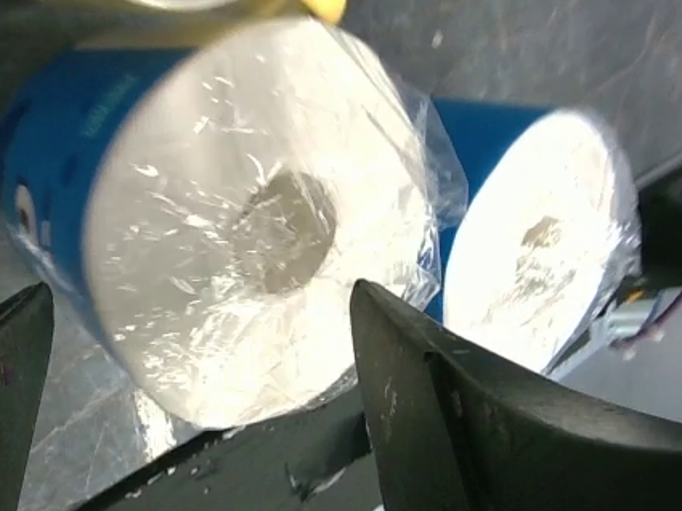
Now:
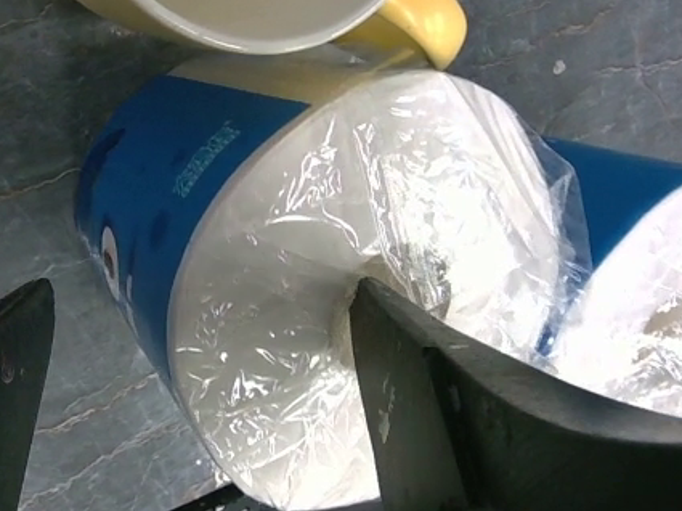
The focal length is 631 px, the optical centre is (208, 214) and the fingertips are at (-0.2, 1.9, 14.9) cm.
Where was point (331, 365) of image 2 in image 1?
[242, 290]
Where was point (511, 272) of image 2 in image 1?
[389, 197]
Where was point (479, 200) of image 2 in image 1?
[355, 131]
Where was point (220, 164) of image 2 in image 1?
[122, 106]
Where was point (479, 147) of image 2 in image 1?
[352, 84]
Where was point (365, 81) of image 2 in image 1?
[250, 25]
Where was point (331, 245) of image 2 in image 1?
[226, 171]
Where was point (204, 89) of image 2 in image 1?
[105, 55]
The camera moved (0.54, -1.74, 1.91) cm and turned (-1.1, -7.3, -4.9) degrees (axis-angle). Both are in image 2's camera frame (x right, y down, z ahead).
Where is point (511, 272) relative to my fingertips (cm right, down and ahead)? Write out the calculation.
Same point in image 1: (389, 197)
Lens distortion: small
Corrected for the turn = (389, 197) rotated by (1.1, 7.3, 4.9) degrees = (481, 204)
Parallax in y = 204 − 272 = -68 px
Pixels from centre = 204 − 214 = -10 px
Depth = (focal length × move down − pixels from centre × move ahead) ÷ parallax = (631 × (-1.74) − (-10) × 1.91) ÷ (-68) = (-1097.94 − (-19.1)) ÷ (-68) = -1078.84 ÷ (-68) = 15.9 cm
Right of the camera = (x − centre x) × depth ÷ focal length = (511 − 208) × 15.9 ÷ 631 = 7.6 cm
Down from the camera = (y − centre y) × depth ÷ focal length = (272 − 214) × 15.9 ÷ 631 = 1.5 cm
Offset = (right, down, depth) − fingertips = (7.6, 1.5, 15.9) − (-0.2, 1.9, 14.9) = (7.8, -0.4, 1.0) cm
Between the fingers? no
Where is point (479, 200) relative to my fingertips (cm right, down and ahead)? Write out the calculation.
Same point in image 1: (355, 131)
Lens distortion: small
Corrected for the turn = (355, 131) rotated by (1.1, 7.3, 4.9) degrees = (451, 132)
Parallax in y = 132 − 200 = -68 px
Pixels from centre = 132 − 214 = -82 px
Depth = (focal length × move down − pixels from centre × move ahead) ÷ parallax = (631 × (-1.74) − (-82) × 1.91) ÷ (-68) = (-1097.94 − (-156.62)) ÷ (-68) = -941.32 ÷ (-68) = 13.8 cm
Right of the camera = (x − centre x) × depth ÷ focal length = (479 − 208) × 13.8 ÷ 631 = 5.9 cm
Down from the camera = (y − centre y) × depth ÷ focal length = (200 − 214) × 13.8 ÷ 631 = -0.3 cm
Offset = (right, down, depth) − fingertips = (5.9, -0.3, 13.8) − (-0.2, 1.9, 14.9) = (6.1, -2.2, -1.1) cm
Between the fingers? no
